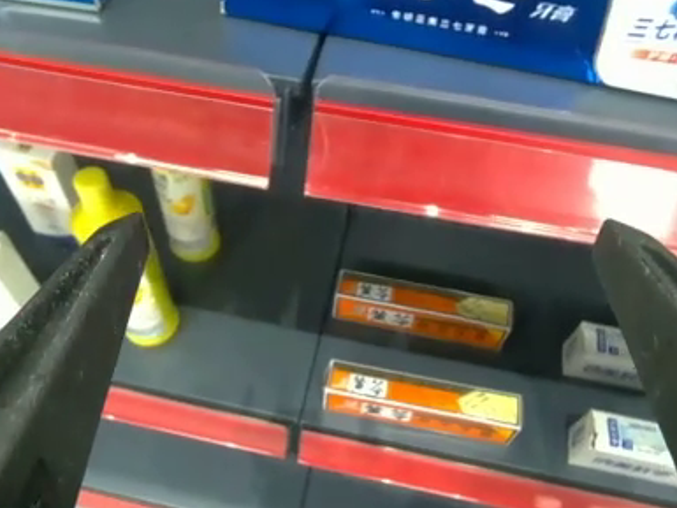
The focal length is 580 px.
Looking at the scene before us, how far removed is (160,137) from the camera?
24.9 cm

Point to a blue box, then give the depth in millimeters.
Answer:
(519, 9), 227 millimeters

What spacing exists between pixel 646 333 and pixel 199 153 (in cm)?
19.3

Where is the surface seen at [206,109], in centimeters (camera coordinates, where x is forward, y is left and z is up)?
(24.0, 5.5, 6.0)

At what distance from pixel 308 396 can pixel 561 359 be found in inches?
10.95

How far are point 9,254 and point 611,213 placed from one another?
0.51m

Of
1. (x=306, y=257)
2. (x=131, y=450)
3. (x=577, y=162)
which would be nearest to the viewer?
(x=577, y=162)

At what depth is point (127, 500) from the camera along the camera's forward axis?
888 millimetres

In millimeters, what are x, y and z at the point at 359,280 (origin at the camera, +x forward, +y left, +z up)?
(632, -24, -29)

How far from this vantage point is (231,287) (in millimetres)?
653

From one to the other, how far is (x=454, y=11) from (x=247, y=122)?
0.313 feet

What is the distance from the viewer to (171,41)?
24.4 cm

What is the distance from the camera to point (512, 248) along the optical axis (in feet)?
2.28

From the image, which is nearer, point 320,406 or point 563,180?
point 563,180

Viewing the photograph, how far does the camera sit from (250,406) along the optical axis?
58.2cm

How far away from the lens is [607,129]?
0.743 ft

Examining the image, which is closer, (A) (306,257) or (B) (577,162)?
(B) (577,162)

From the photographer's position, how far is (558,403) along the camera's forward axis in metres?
0.60
